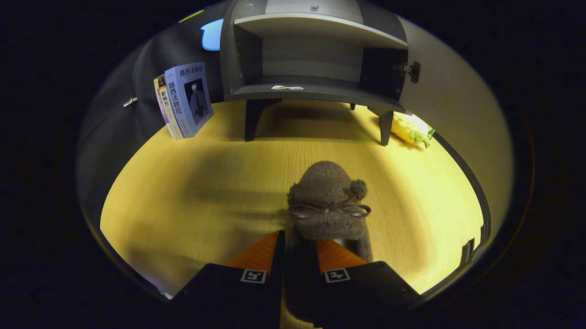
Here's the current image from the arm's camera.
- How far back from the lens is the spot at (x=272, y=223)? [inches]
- 6.9 inches
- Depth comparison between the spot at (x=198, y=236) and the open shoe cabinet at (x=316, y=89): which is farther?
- the open shoe cabinet at (x=316, y=89)
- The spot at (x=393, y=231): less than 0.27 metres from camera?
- yep
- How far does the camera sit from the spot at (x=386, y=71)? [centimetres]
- 23.8 centimetres
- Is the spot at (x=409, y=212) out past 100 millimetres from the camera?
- yep
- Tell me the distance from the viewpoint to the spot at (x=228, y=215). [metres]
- 0.181 metres
